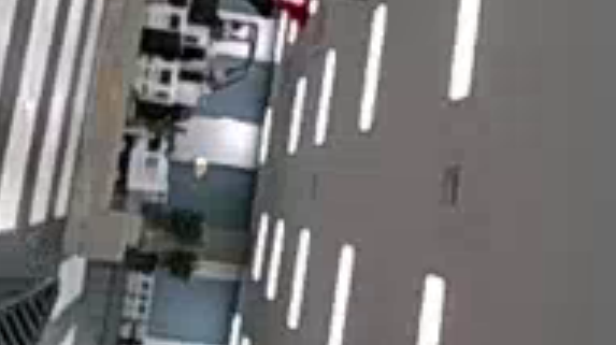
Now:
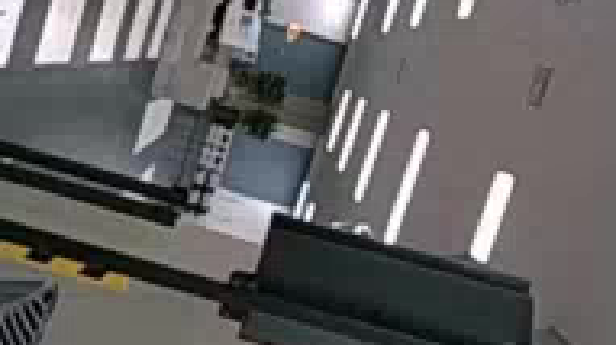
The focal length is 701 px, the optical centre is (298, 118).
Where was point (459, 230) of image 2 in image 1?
[400, 341]
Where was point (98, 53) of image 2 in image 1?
[1, 221]
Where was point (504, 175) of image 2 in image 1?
[434, 278]
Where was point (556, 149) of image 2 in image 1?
[479, 245]
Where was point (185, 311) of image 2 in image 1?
out of view
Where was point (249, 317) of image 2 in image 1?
out of view
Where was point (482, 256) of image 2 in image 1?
out of view
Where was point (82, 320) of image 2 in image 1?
out of view
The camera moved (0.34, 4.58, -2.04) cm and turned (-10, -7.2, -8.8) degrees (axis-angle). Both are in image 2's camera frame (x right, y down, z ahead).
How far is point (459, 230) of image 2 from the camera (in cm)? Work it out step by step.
Match in image 1: (400, 341)
Lens distortion: small
Without the rotation = (400, 341) rotated by (10, 7.2, 8.8) degrees = (460, 235)
Disparity in y = 235 - 230 = 5 px, too small to triangulate
Estimated depth ≈ 477.3 cm
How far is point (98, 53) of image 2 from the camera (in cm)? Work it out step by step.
Match in image 1: (1, 221)
Lens distortion: small
Without the rotation = (1, 221) rotated by (10, 7.2, 8.8) degrees = (99, 59)
Disparity in y = 59 - 53 = 6 px, too small to triangulate
Estimated depth ≈ 400.2 cm
